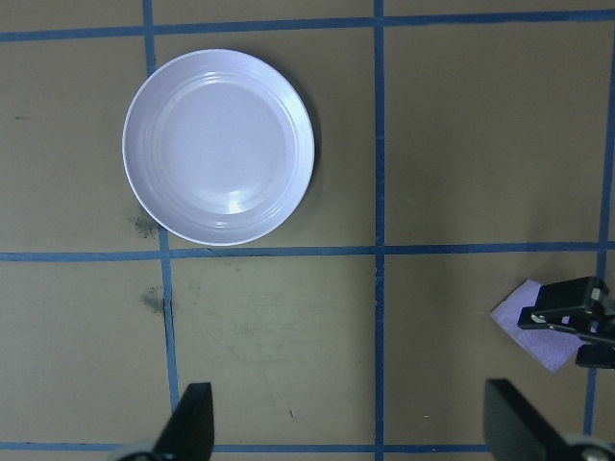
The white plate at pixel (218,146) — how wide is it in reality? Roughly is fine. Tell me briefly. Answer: That'd be about 20 centimeters.
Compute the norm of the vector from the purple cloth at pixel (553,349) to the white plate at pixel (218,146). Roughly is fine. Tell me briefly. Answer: roughly 42 centimeters
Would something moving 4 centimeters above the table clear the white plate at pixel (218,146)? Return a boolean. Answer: true
